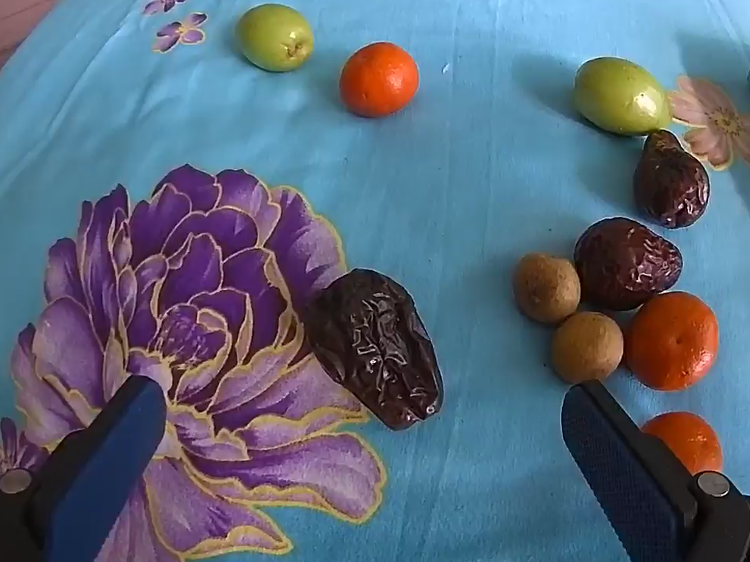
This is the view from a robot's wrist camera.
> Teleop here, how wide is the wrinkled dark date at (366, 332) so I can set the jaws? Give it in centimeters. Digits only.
3.4
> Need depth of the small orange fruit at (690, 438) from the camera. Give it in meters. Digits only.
0.116
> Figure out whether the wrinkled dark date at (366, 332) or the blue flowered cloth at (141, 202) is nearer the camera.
wrinkled dark date
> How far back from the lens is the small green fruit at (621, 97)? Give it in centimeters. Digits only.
19.0
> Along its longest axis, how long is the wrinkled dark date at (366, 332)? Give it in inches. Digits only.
2.1
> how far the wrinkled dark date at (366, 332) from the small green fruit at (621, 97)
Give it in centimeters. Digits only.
15.8
